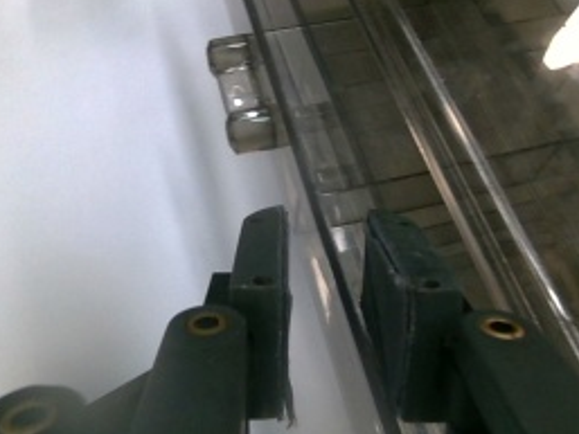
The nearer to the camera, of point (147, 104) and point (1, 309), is point (1, 309).
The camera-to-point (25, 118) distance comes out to 23 cm.
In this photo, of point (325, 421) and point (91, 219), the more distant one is point (91, 219).
